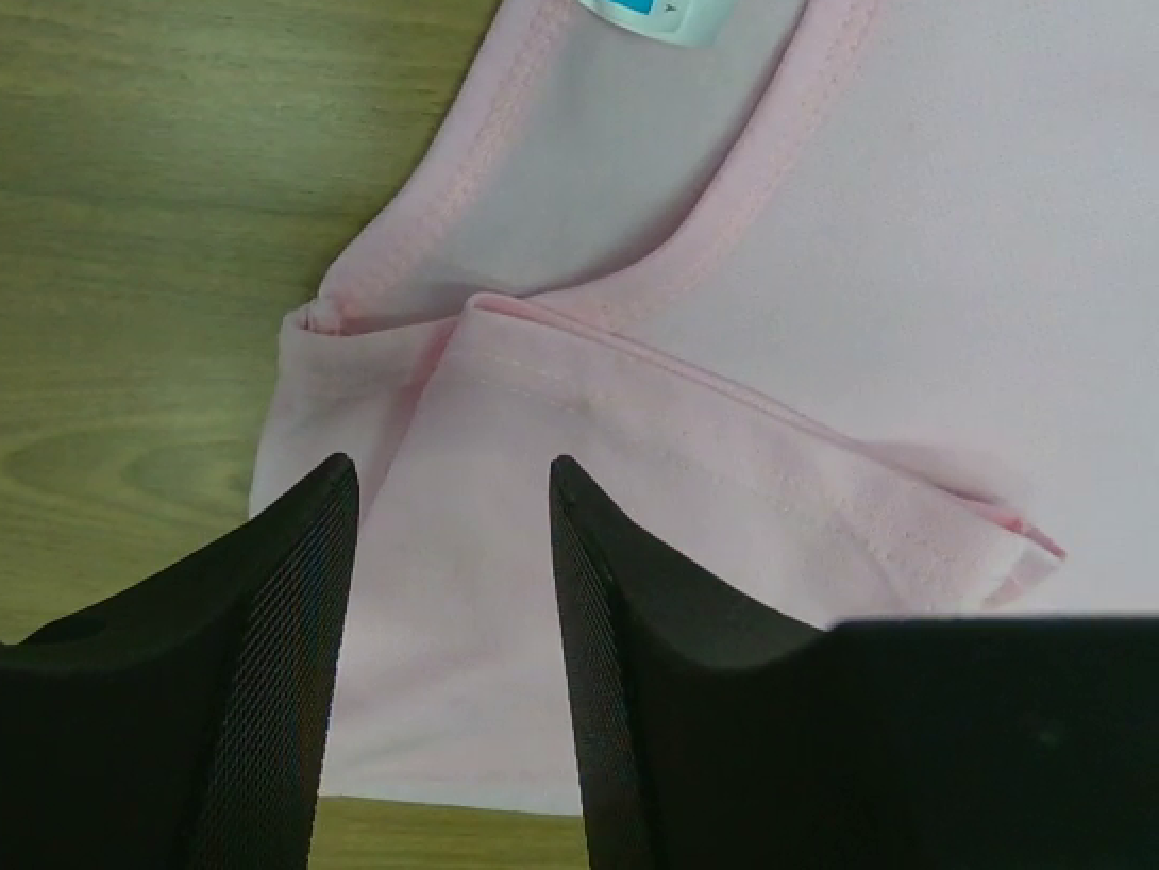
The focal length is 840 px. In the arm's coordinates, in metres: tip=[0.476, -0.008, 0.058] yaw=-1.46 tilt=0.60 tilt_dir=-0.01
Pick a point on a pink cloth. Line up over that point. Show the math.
Pink cloth: pixel (872, 209)
Where the gripper would land: (442, 404)
Offset right in the picture ≈ 0.094 m
Offset up in the picture ≈ 0.043 m
Picture right, in the arm's axes = (cos(yaw), sin(yaw)) = (cos(-1.46), sin(-1.46)) = (0.111, -0.994)
Picture up, in the arm's axes = (-sin(yaw), cos(yaw)) = (0.994, 0.111)
Move = offset right × picture right + offset up × picture up = 0.094 × (0.111, -0.994) + 0.043 × (0.994, 0.111) = (0.053, -0.089) m
New position = tip + move = (0.476, -0.008) + (0.053, -0.089) = (0.529, -0.097) m
Distance to move = √(0.053² + (-0.089)²) = 0.104 m
Lined up to begin with (within 0.02 m)? 0.104 ≥ 0.02, so no
